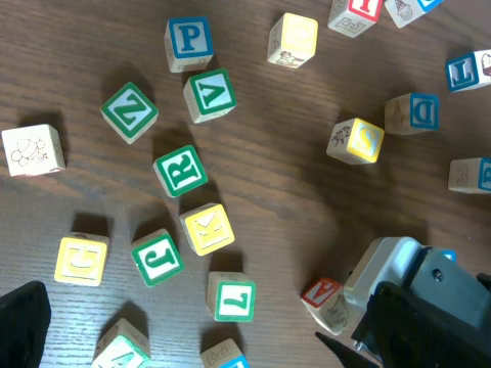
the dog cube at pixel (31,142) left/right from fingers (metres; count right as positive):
-0.115
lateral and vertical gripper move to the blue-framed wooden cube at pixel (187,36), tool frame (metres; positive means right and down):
-0.014, -0.063
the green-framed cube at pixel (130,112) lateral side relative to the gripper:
left
